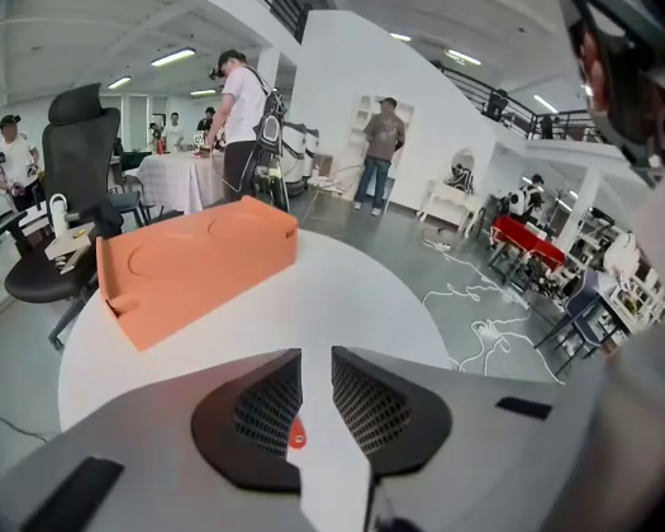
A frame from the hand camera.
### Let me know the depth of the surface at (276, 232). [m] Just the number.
0.25

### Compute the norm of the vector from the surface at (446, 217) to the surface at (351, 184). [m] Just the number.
2.01

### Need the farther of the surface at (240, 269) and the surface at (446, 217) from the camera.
surface at (446, 217)

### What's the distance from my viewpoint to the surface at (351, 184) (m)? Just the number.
3.13

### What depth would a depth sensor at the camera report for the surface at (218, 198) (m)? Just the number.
1.23

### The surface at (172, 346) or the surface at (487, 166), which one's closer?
surface at (172, 346)

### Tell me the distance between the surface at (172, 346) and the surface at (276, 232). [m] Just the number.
0.19

